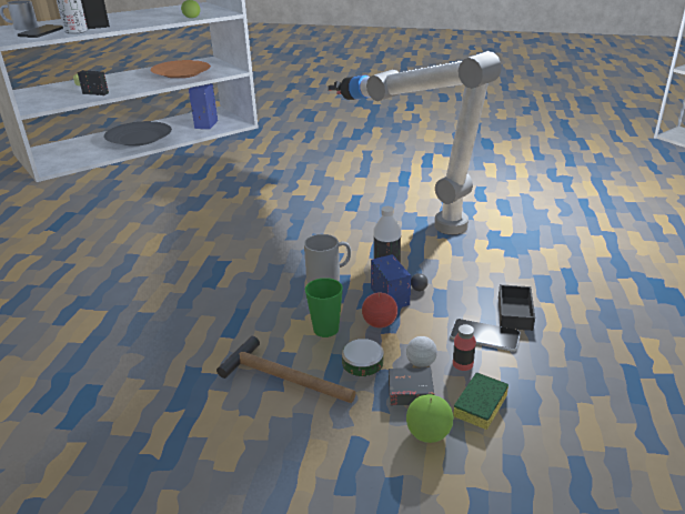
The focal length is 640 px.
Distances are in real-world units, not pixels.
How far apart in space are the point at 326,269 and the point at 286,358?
0.272 meters

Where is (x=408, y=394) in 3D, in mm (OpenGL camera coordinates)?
(123, -259, -1189)

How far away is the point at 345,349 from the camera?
51.07 inches

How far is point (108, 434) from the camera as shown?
3.860 feet

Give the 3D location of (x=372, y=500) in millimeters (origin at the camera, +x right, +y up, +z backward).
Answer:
(49, -394, -1028)

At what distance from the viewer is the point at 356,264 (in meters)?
1.633

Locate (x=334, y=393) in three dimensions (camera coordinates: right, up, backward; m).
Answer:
(-0.014, -0.260, -1.214)

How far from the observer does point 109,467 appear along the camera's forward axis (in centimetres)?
111.2

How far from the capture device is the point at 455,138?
161.6cm

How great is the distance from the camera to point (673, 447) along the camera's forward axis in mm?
1086

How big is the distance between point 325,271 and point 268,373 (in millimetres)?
327

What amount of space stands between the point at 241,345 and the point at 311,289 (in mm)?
187

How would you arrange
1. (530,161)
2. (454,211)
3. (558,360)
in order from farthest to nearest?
1. (530,161)
2. (454,211)
3. (558,360)

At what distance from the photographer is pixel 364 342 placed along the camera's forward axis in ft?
4.307

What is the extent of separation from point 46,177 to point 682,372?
1.918 meters

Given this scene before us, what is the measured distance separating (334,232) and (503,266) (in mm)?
477

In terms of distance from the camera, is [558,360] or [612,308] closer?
[558,360]

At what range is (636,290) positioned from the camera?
4.906 ft

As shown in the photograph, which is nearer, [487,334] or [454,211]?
[487,334]

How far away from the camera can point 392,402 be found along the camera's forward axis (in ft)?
3.937

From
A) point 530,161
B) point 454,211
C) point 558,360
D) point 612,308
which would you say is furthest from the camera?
point 530,161

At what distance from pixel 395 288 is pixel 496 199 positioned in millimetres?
657
